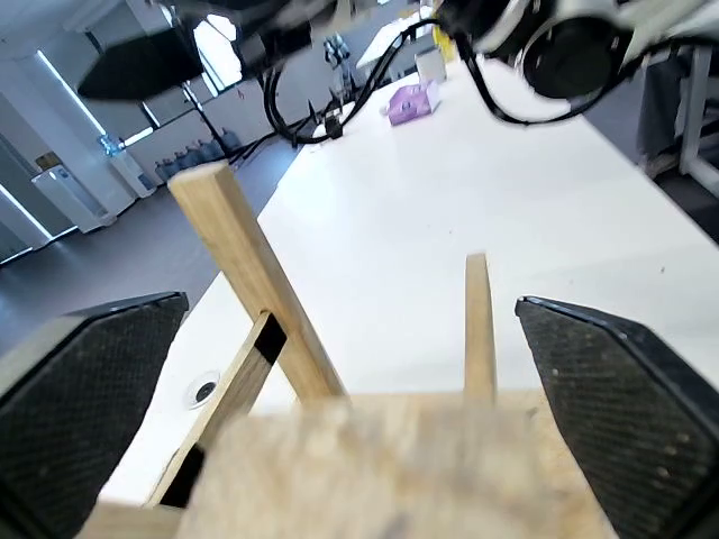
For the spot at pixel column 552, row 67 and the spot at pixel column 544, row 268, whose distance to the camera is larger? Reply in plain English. Looks like the spot at pixel column 544, row 268.
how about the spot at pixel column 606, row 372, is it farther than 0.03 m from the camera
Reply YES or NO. YES
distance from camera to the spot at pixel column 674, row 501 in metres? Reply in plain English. It's roughly 0.061 m from the lens.
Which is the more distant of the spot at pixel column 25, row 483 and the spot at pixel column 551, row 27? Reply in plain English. Farther: the spot at pixel column 551, row 27
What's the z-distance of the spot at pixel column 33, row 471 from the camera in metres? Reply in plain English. 0.072 m.
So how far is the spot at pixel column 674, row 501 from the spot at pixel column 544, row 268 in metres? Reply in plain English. Best guess: 0.315 m.
